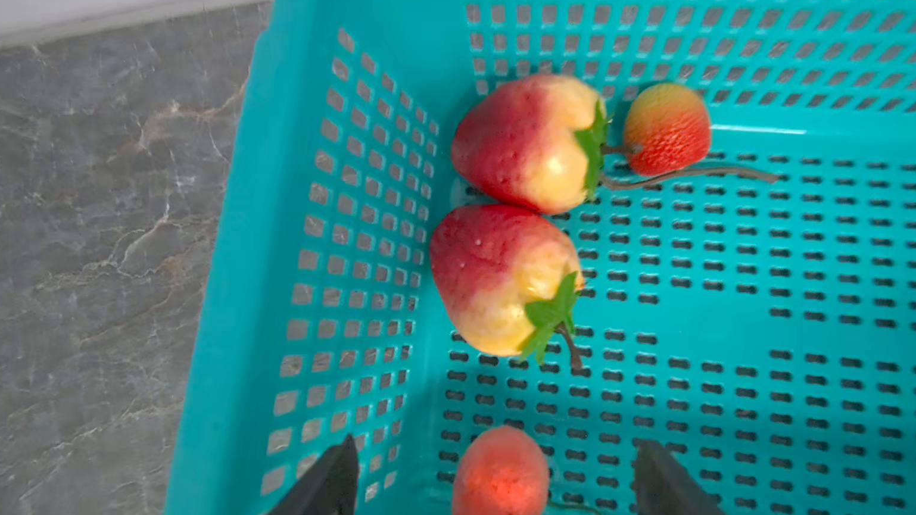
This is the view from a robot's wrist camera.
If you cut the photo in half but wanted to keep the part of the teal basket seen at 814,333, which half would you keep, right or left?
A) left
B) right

B

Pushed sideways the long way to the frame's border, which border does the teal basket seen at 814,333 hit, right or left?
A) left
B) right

A

